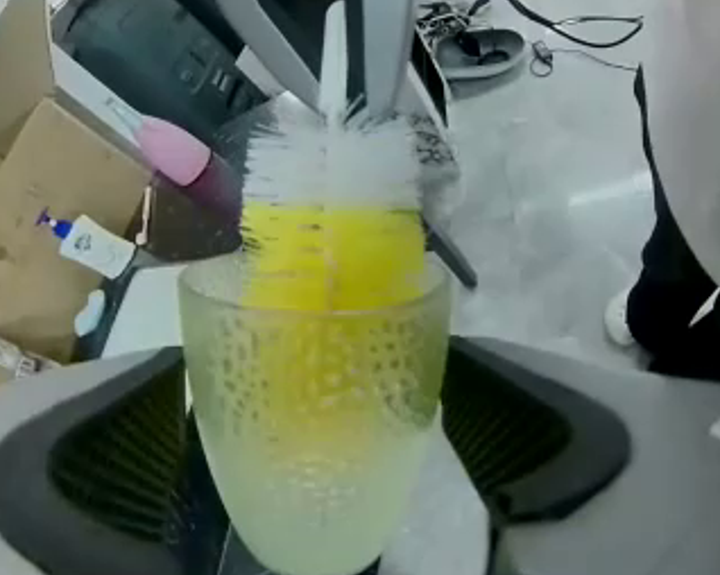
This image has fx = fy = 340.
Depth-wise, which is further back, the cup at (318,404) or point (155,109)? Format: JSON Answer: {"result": "point (155,109)"}
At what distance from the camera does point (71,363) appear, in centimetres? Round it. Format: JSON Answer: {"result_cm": 51}
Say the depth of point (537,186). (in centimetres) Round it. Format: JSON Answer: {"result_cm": 111}
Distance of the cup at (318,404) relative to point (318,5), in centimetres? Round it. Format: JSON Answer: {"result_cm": 15}
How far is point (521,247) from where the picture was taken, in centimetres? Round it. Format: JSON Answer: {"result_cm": 107}
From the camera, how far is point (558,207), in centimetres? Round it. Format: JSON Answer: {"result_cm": 106}
